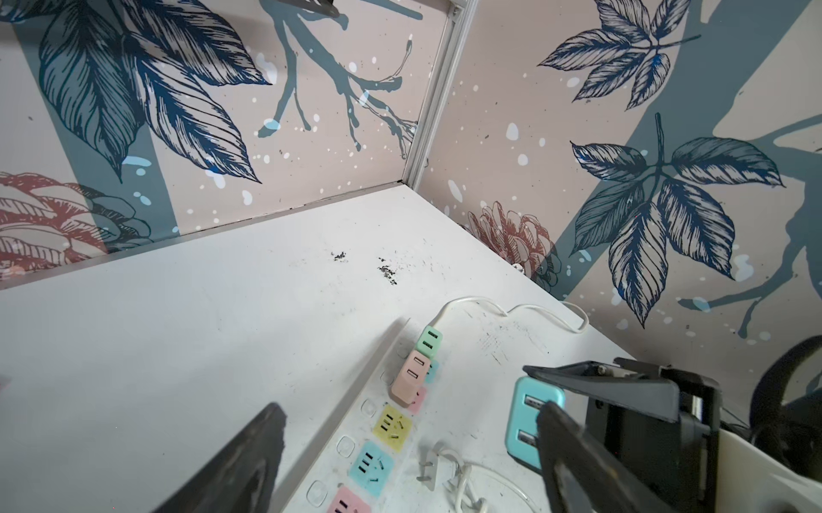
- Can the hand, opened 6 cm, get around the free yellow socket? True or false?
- true
